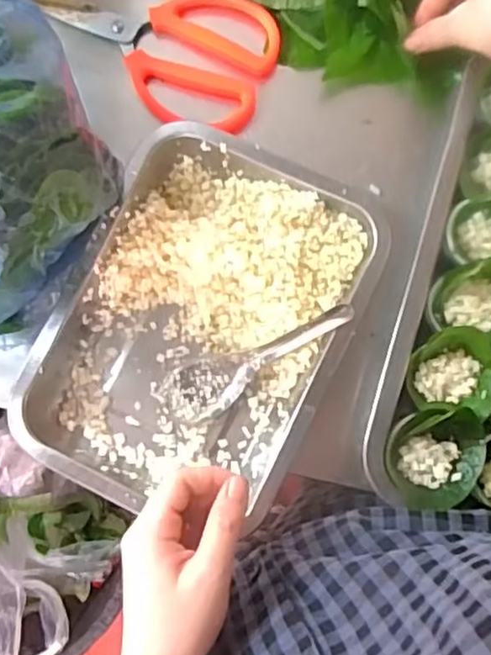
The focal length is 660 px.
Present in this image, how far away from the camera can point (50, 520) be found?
3.137ft

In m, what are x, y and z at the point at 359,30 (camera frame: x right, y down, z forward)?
(0.084, -0.222, 0.505)

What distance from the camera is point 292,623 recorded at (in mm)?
335

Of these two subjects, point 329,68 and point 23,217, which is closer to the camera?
point 23,217

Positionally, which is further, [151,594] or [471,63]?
[471,63]

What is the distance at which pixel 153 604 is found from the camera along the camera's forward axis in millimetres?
329

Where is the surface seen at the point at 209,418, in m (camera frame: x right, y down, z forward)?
(-0.026, 0.066, 0.473)

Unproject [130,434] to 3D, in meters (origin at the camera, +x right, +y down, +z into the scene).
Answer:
(-0.085, 0.079, 0.480)

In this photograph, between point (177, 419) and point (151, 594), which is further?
point (177, 419)

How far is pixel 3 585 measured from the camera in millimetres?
854

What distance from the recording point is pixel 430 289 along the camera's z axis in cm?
45.5

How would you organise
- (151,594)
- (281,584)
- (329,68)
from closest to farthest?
(151,594) < (281,584) < (329,68)

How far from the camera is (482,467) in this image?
1.416 ft

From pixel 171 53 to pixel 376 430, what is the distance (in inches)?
13.09

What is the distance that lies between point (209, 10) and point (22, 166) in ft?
0.775

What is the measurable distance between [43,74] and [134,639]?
12.72 inches

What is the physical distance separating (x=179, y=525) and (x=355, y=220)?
9.62 inches

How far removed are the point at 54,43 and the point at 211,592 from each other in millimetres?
340

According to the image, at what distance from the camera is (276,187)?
47.5cm

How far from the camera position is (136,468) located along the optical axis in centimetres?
46.9

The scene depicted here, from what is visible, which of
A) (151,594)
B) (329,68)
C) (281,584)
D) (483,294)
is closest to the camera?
(151,594)

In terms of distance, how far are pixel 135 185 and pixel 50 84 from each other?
0.326 ft

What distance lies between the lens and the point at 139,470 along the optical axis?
1.539 feet
